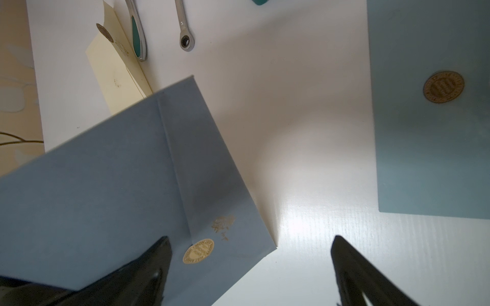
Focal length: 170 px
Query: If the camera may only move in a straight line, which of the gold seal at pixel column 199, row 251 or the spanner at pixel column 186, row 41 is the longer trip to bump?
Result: The spanner
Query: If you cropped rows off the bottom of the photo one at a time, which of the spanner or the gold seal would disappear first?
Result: The gold seal
